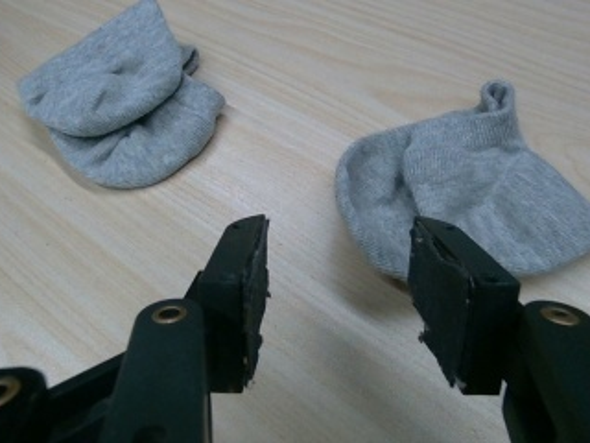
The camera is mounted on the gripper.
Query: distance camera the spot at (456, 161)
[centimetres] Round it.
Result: 15 cm
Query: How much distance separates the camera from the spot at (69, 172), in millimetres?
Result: 178 mm
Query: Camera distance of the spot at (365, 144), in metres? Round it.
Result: 0.15 m
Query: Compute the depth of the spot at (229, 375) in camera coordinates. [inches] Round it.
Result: 3 in
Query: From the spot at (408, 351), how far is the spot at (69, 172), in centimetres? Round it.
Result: 16 cm
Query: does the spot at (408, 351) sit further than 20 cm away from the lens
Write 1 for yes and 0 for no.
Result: 0
